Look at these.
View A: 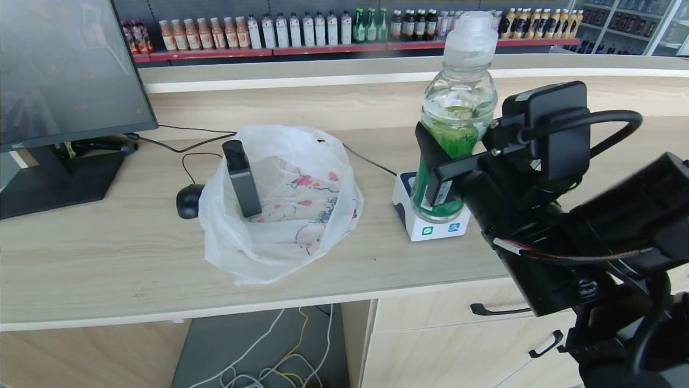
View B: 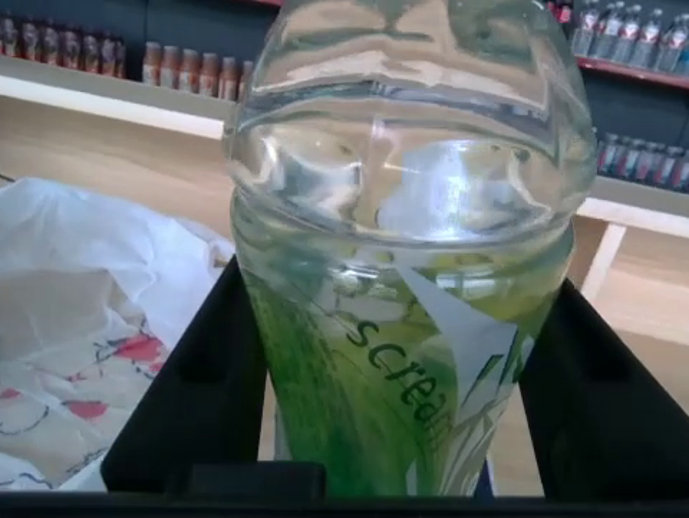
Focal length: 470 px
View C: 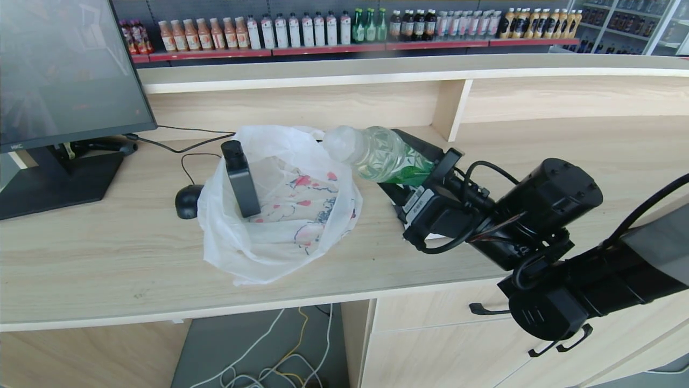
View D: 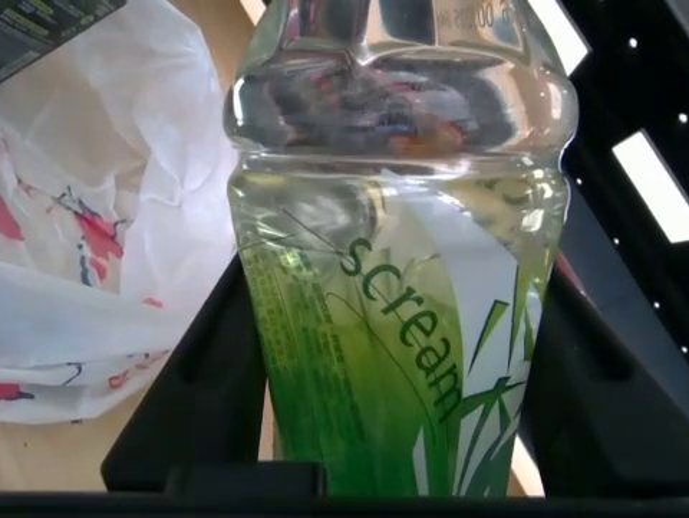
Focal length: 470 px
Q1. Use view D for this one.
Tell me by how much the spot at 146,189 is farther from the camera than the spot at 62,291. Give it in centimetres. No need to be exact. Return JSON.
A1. {"result_cm": 16}

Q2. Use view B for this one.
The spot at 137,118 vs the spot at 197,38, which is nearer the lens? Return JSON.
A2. {"result": "spot at 137,118"}

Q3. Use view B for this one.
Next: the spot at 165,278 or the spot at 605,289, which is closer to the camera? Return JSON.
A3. {"result": "spot at 165,278"}

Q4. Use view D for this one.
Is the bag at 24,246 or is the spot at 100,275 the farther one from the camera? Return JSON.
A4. {"result": "spot at 100,275"}

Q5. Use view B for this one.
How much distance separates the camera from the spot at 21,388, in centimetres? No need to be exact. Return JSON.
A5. {"result_cm": 34}

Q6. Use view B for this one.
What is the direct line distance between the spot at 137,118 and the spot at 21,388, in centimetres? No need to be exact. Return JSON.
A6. {"result_cm": 26}

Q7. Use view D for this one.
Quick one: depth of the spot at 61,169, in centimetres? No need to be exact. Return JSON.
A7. {"result_cm": 31}

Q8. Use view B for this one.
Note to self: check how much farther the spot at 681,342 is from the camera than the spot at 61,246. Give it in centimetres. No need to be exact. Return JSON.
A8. {"result_cm": 14}

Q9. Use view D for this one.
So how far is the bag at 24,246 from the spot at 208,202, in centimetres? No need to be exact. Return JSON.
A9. {"result_cm": 14}

